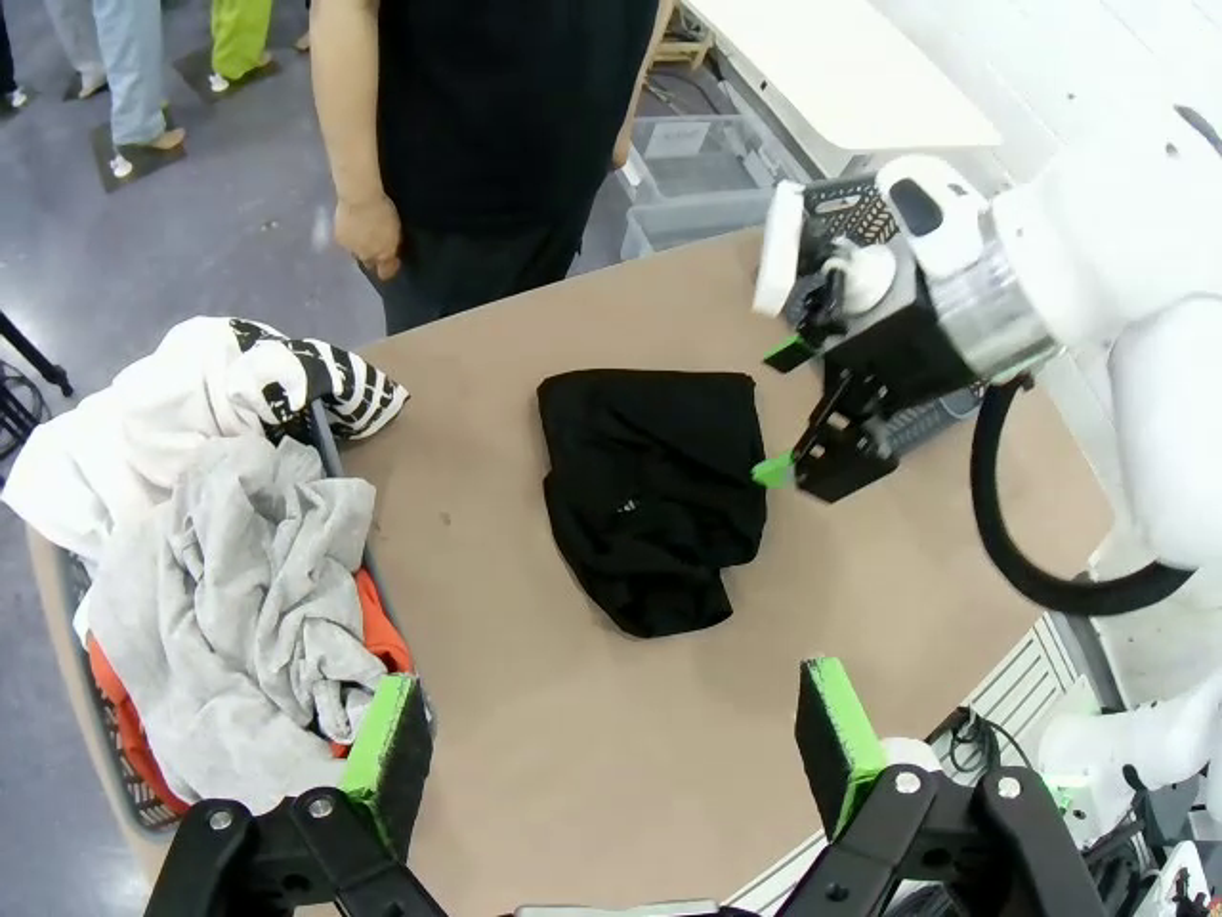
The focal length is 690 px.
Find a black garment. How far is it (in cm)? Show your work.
Position in the image: (655, 501)
Endpoints: (549, 506), (764, 497)
Apparent span = √((764 − 549)² + (506 − 497)²) = 215 px
True span ≈ 19.7 cm
Distance = focal length × true span ÷ apparent span = 690 × 19.7 ÷ 215 = 63.2 cm
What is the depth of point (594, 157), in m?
0.788
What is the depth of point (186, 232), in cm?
158.9
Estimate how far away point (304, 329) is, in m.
1.564
